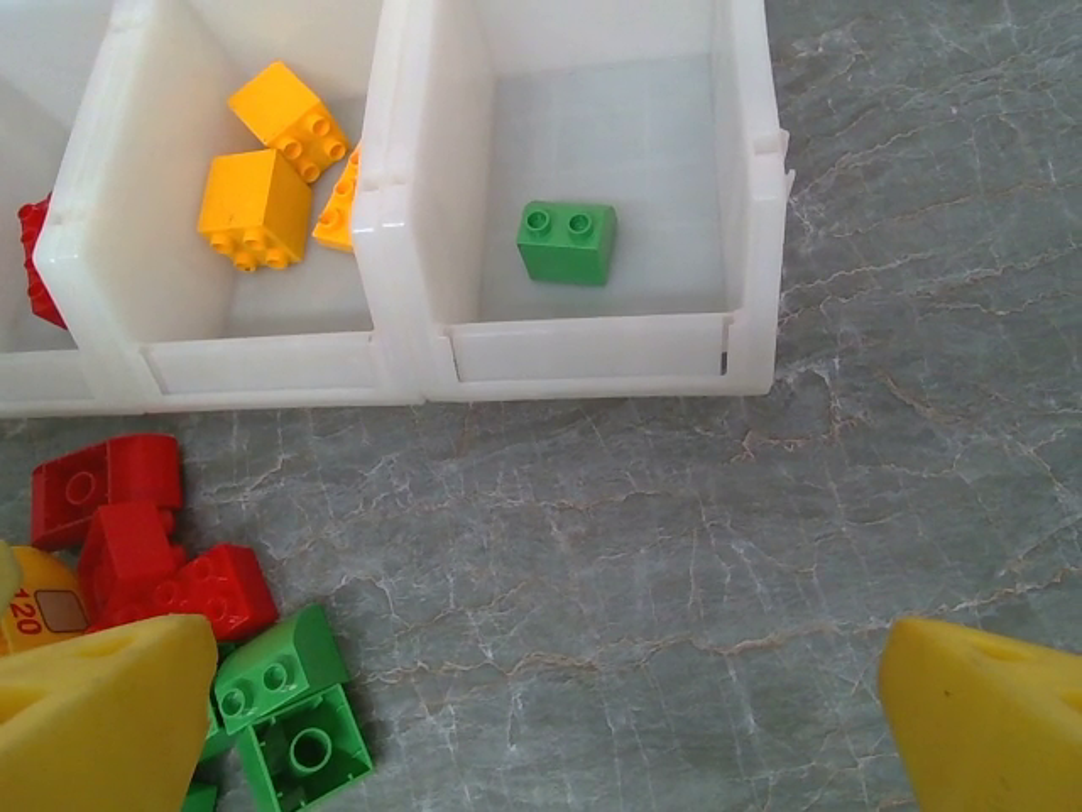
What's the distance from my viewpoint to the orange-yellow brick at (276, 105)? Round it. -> Approximately 11 inches
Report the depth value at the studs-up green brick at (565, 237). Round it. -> Approximately 10 inches
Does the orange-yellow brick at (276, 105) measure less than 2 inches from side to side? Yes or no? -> Yes
